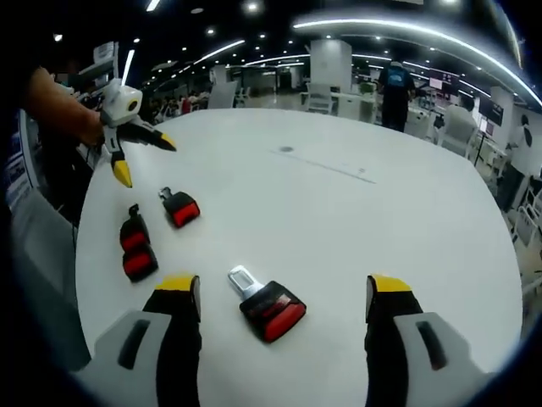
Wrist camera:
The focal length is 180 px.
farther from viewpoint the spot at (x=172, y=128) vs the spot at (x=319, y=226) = spot at (x=172, y=128)
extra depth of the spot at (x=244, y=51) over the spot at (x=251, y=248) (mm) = 4498
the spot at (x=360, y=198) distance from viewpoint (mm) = 317
